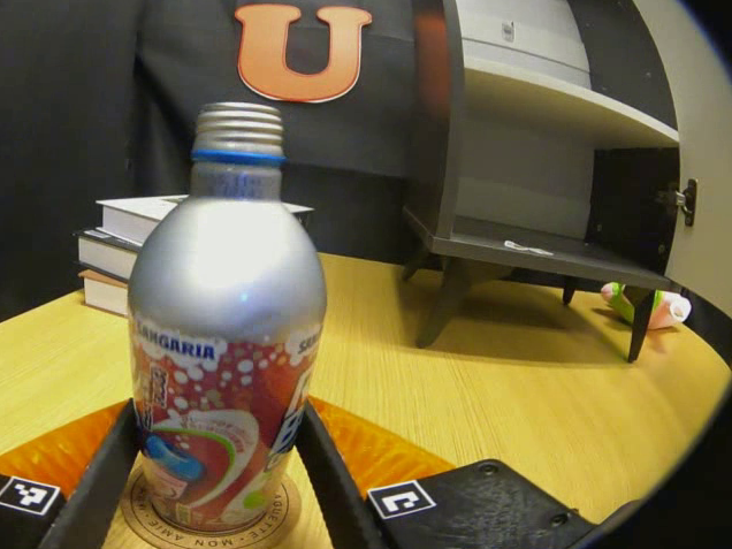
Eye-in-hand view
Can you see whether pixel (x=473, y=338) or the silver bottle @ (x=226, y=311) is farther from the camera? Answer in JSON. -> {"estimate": "pixel (x=473, y=338)"}
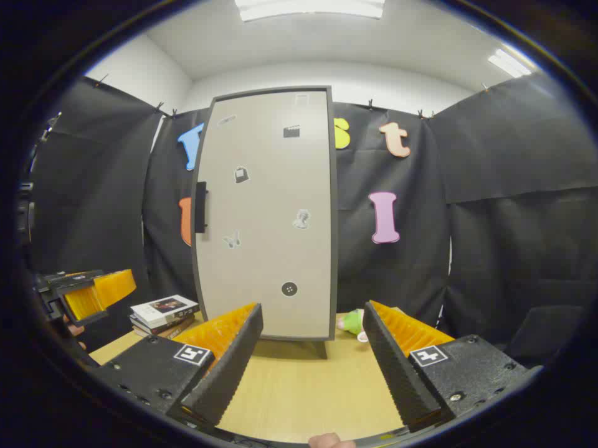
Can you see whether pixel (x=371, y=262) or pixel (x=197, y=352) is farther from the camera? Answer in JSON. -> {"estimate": "pixel (x=371, y=262)"}
